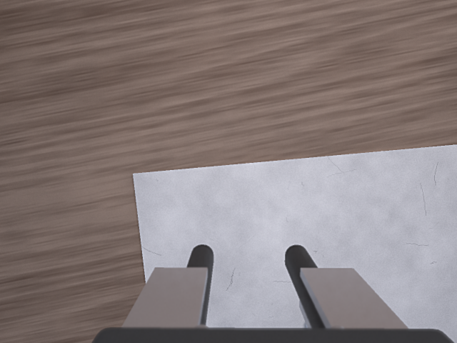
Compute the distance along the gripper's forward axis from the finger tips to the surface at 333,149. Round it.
Around 11 cm forward.
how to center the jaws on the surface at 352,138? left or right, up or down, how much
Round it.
Jog 10 cm to the right and 6 cm up.
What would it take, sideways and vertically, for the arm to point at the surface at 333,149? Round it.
Jog 8 cm to the right and 5 cm up.
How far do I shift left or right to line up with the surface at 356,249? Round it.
Approximately 10 cm to the right.
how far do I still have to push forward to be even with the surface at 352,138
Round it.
Still 11 cm.
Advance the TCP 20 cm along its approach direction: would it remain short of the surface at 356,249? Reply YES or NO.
NO.
